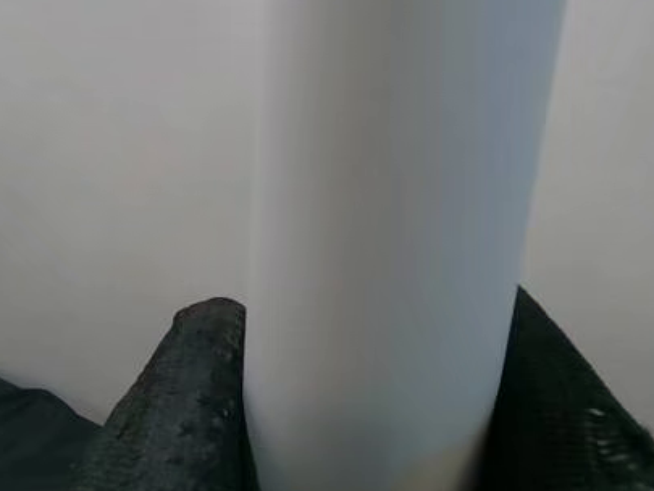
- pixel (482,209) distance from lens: 6.0 cm
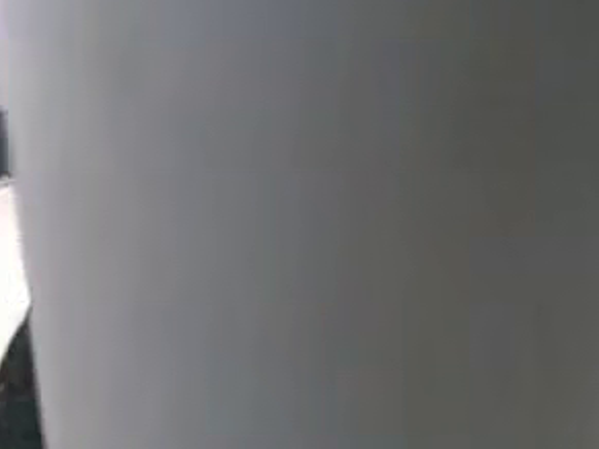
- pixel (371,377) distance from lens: 5.0 cm
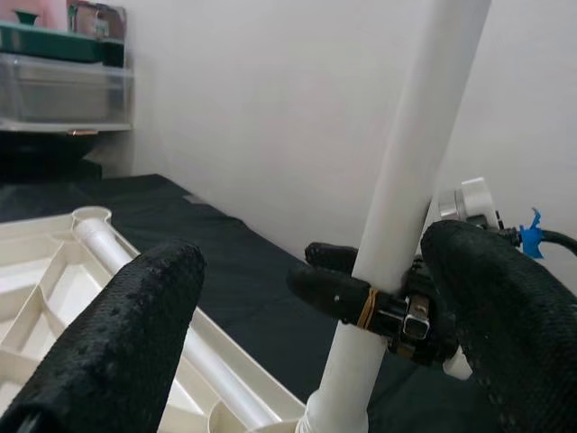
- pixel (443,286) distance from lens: 9.2 cm
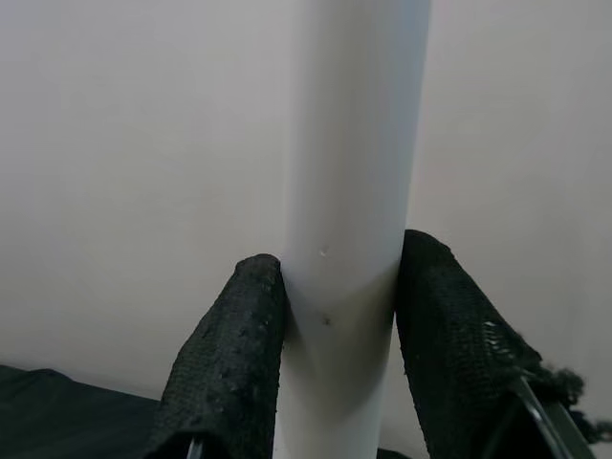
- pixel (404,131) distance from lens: 7.4 cm
